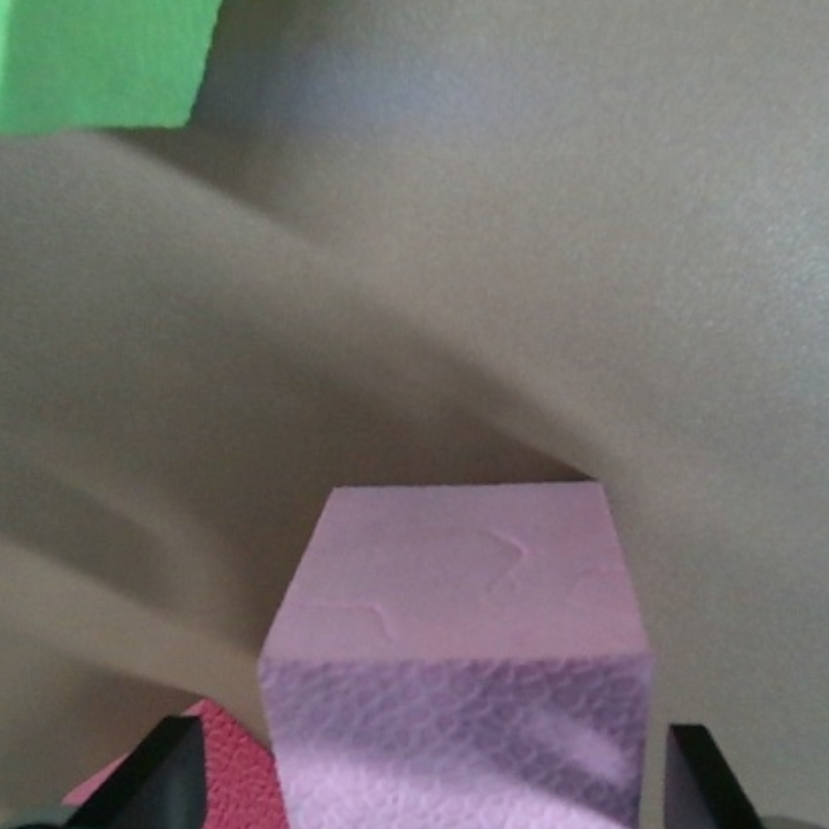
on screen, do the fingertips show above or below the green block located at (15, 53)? In the picture, the fingertips are below the green block located at (15, 53).
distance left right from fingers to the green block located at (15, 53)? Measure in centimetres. I'd say 4.4 centimetres to the left.
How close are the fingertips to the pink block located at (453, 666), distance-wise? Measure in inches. The gap is 2.3 inches.
